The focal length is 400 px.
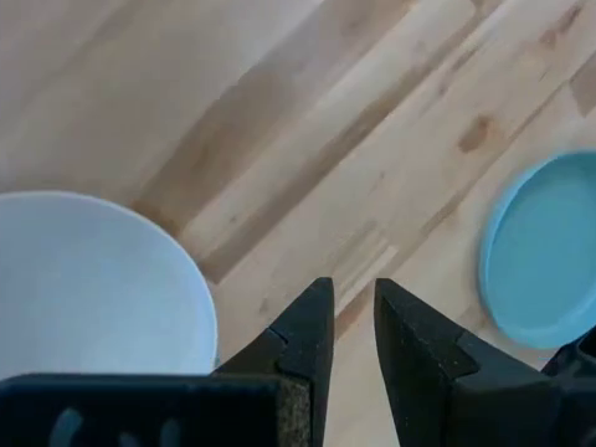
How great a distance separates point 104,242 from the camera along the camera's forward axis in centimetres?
25.0

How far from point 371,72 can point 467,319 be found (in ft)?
0.76

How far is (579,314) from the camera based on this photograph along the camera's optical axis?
38.6cm

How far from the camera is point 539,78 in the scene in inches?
12.76

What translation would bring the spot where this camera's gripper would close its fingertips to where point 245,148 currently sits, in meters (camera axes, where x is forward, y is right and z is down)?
(0.161, -0.051, -0.070)

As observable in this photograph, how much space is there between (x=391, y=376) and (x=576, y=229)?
37.7 centimetres

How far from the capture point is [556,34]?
0.32m

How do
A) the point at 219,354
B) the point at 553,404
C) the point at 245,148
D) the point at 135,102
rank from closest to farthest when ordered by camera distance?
the point at 553,404, the point at 135,102, the point at 245,148, the point at 219,354

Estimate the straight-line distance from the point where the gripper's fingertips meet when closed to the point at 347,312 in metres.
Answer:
0.22

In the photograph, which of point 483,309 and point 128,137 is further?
point 483,309

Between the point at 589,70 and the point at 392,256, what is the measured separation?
0.795 feet

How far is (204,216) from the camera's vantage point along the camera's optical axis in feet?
0.89

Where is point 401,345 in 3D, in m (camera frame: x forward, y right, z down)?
(0.079, 0.021, 0.024)

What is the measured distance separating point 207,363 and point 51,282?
0.11 meters

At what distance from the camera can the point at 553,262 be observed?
36.9 cm

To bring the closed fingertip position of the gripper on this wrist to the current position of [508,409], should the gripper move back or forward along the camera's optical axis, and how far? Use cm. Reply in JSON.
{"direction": "back", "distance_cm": 6.4}

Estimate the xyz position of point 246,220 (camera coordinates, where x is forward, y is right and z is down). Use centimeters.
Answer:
(28.0, -3.5, -0.2)

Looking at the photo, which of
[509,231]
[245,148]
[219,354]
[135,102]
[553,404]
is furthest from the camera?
[509,231]

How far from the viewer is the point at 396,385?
83mm

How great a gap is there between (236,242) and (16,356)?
0.15 m

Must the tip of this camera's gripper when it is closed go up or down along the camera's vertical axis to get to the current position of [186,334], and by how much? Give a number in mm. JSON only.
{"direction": "down", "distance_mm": 56}

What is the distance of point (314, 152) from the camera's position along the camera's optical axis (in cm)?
28.3

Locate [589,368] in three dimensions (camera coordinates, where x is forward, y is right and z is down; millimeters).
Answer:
(376, 288, 143)

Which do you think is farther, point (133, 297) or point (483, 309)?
point (483, 309)

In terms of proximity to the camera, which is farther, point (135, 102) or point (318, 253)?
point (318, 253)

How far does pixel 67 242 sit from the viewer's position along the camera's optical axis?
24.5 cm

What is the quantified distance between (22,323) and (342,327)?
21.4 centimetres
